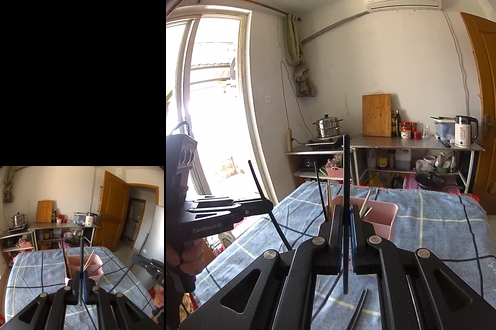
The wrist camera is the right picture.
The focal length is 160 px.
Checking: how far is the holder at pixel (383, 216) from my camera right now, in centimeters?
30.1 cm.
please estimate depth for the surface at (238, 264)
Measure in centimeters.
32.4 cm.
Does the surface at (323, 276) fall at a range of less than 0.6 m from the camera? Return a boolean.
True
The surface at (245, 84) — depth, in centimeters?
116.5 cm.
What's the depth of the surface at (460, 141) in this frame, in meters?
0.848 m.
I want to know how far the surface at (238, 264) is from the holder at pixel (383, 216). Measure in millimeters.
422 mm.
